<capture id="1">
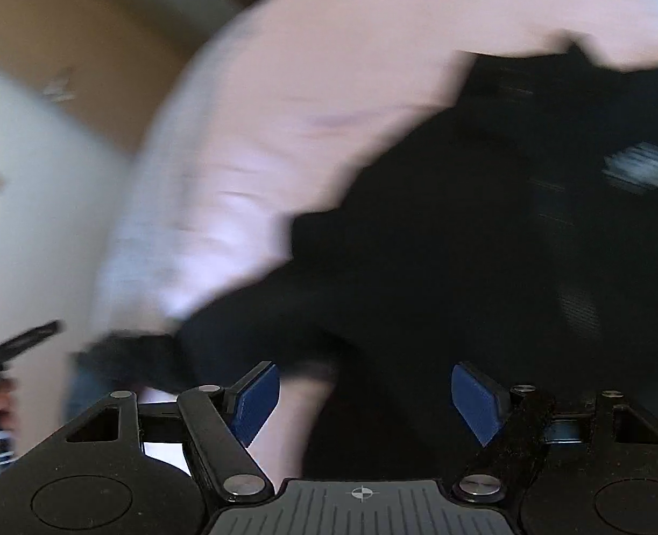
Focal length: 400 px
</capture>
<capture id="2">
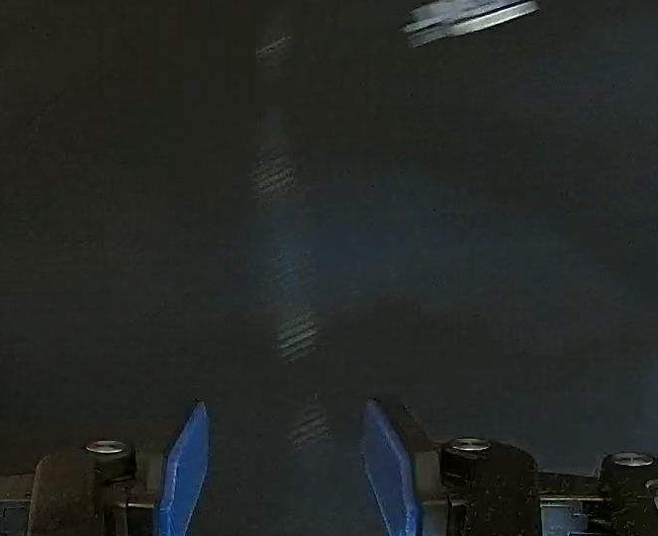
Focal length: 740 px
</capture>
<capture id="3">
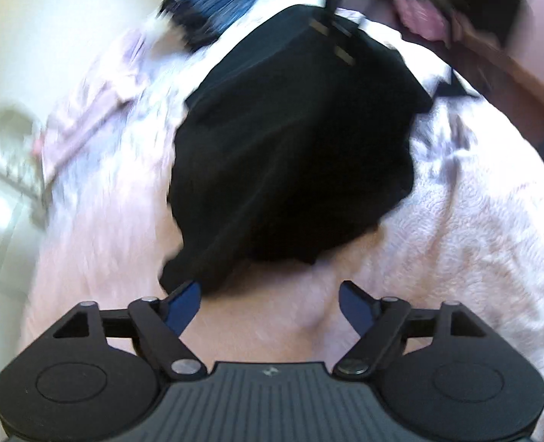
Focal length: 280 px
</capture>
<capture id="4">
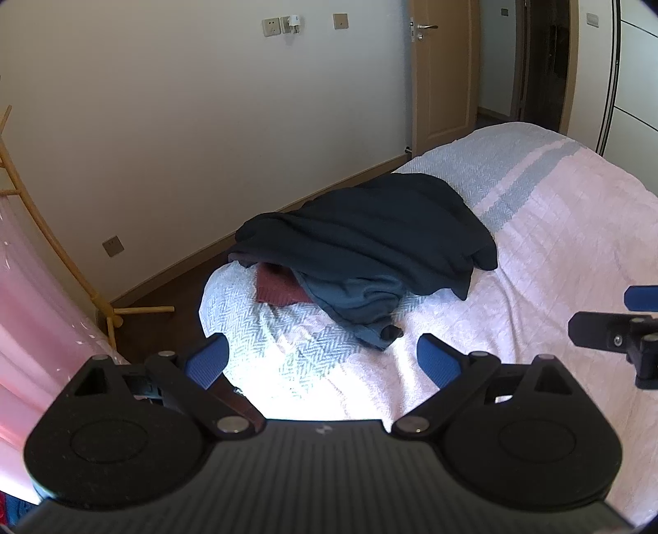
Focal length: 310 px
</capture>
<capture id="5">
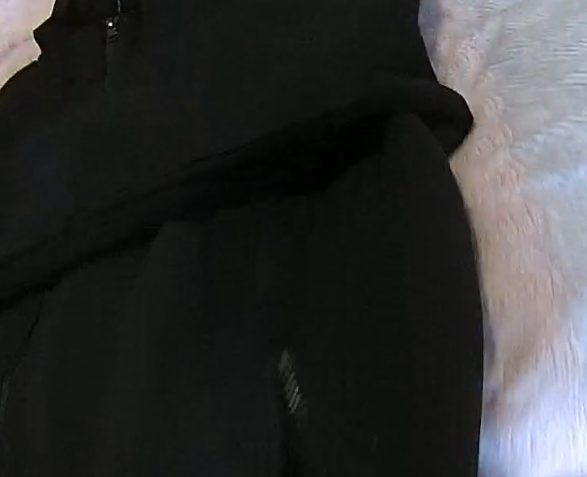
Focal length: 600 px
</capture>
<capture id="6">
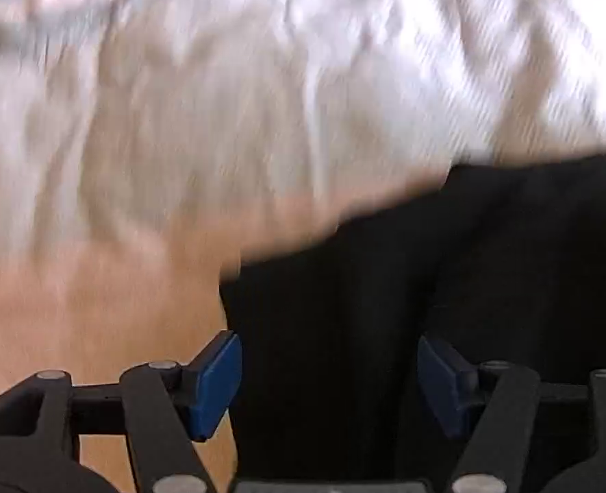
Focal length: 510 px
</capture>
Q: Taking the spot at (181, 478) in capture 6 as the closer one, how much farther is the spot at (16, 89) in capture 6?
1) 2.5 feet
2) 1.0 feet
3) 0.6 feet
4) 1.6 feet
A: 2
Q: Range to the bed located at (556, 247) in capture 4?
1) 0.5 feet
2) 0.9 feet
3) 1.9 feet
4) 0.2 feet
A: 3
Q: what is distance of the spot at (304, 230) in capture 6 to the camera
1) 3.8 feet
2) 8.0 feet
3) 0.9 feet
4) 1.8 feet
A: 3
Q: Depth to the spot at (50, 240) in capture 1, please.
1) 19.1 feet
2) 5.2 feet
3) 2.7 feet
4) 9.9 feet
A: 2
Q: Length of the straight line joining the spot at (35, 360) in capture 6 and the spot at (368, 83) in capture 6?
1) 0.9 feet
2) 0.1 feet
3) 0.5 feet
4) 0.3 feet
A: 1
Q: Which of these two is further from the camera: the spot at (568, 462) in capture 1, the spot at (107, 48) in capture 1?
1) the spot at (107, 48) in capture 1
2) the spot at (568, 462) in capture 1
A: 1
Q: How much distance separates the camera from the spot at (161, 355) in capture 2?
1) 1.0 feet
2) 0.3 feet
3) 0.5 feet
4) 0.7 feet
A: 1
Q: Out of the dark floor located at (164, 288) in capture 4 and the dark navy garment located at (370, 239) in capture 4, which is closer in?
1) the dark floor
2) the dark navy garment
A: 2
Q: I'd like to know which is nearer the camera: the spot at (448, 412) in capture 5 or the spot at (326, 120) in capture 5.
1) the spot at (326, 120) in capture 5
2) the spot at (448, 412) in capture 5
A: 2
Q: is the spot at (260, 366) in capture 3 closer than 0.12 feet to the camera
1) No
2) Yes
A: 1
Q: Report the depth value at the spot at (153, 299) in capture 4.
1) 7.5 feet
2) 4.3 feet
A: 2
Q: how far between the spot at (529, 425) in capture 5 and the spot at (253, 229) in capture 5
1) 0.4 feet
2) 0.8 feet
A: 1
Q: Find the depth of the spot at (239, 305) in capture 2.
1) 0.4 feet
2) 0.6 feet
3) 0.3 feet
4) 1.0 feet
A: 4
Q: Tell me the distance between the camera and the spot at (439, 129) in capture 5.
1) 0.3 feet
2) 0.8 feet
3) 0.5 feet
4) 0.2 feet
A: 2
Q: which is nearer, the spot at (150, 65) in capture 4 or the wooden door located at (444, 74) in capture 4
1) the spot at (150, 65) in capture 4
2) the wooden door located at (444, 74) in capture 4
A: 1
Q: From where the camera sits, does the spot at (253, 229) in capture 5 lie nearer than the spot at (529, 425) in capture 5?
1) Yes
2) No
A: 2
